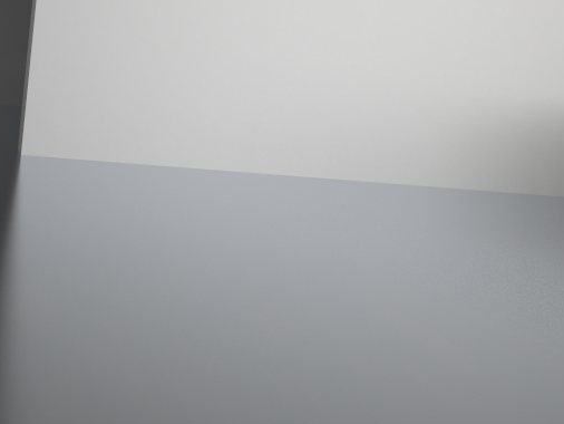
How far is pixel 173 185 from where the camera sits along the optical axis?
14.4 ft

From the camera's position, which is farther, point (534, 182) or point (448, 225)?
point (534, 182)

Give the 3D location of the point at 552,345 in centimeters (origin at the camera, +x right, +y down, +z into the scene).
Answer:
(62, 30, 230)

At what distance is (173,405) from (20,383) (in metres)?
0.26

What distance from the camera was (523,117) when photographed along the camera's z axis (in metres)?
5.74

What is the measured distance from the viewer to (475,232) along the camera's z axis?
13.1 feet

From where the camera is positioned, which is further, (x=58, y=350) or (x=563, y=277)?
(x=563, y=277)

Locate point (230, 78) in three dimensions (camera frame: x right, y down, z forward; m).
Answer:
(-0.28, -0.71, 5.17)

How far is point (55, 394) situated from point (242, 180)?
332 cm

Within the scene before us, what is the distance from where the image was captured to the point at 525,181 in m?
5.82

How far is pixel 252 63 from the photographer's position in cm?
519

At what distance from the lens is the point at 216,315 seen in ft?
7.28

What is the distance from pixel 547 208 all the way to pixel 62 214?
285 cm

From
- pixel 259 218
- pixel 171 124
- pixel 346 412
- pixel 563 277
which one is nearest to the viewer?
pixel 346 412

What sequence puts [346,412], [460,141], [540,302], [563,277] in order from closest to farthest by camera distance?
[346,412] → [540,302] → [563,277] → [460,141]

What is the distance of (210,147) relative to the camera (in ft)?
17.1

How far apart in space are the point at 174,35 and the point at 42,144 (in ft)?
2.87

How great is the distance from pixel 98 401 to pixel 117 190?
2.49 meters

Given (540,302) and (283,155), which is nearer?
(540,302)

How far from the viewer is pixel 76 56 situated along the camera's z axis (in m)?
4.91

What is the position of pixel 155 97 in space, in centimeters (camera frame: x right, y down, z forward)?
(-66, -59, 506)

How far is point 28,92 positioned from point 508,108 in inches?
107

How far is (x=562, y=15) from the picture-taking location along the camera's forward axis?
18.8ft
